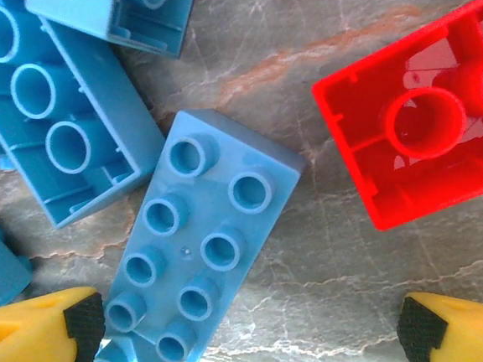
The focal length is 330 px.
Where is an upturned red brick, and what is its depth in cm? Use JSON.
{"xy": [431, 123], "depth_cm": 7.5}
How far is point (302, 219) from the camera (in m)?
0.093
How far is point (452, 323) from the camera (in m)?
0.071
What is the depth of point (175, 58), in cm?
9.0
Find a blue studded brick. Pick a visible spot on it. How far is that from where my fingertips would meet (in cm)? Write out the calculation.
Where the fingertips would meet: at (252, 302), depth ≈ 9.3 cm
Blue studded brick: at (201, 240), depth ≈ 8.1 cm
Forward = object depth − fingertip depth = 8.1 − 9.3 = -1.2 cm
Right of the fingertips ≈ -1.2 cm
Down from the fingertips ≈ -2.0 cm
Total distance = √(forward² + right² + down²) = √((-1.2)² + (-1.2)² + (-2.0)²) = 2.6 cm
